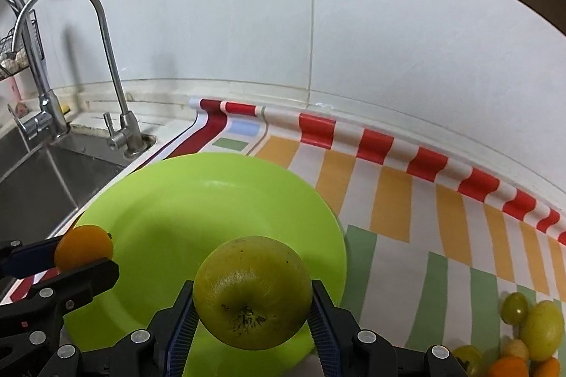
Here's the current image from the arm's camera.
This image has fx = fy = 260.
Say someone nudges the lime green plate at pixel column 171, row 211 straight away from the middle of the picture. Would it slide left or right? Left
Swinging the camera left or right: which one points it more away from the lime green plate at pixel column 171, row 211? Right
